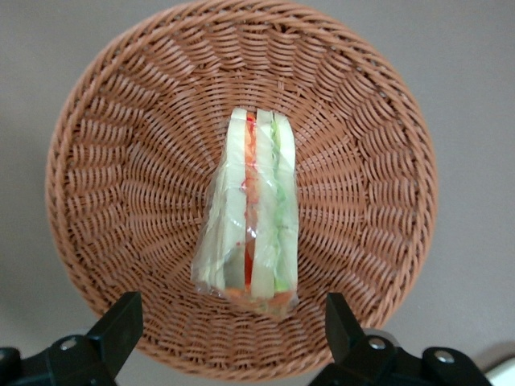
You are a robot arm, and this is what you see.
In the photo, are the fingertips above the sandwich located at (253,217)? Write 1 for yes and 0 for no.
0
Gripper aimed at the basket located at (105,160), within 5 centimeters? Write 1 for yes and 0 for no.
0
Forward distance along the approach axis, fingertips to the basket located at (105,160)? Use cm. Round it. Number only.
11
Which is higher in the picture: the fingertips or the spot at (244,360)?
the fingertips
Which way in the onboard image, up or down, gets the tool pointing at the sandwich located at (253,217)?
up
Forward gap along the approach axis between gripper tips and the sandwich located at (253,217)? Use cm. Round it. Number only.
3
